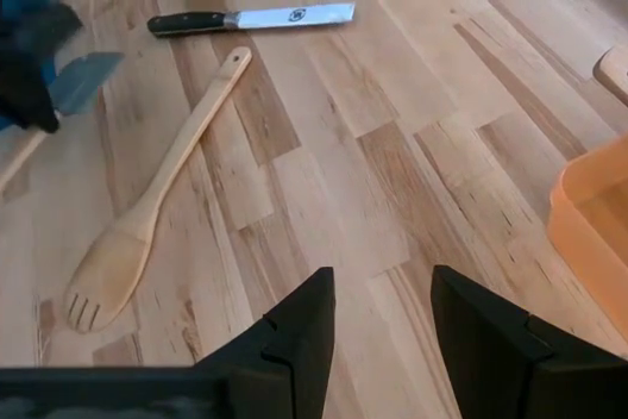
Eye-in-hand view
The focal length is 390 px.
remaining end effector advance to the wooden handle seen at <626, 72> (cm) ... 13
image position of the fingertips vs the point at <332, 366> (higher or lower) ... higher
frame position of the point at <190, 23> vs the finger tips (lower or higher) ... higher
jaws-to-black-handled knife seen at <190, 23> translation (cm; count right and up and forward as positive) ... [-19, 10, 38]
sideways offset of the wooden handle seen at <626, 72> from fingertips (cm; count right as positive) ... 14
